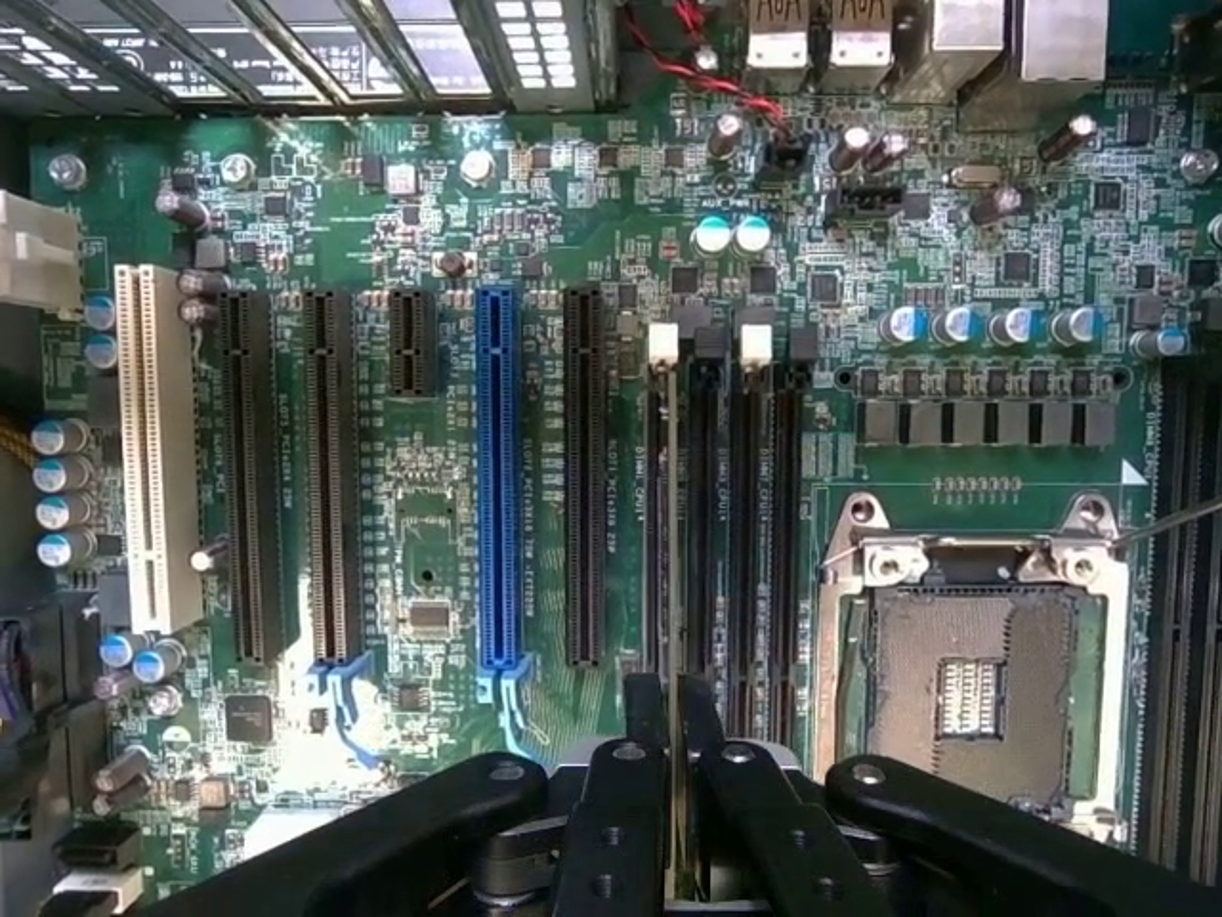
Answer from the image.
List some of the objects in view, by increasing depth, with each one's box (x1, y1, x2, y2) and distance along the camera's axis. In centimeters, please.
- red wire: [624, 0, 785, 130]; 15.7 cm
- green computer motherboard: [32, 84, 1220, 894]; 18.1 cm

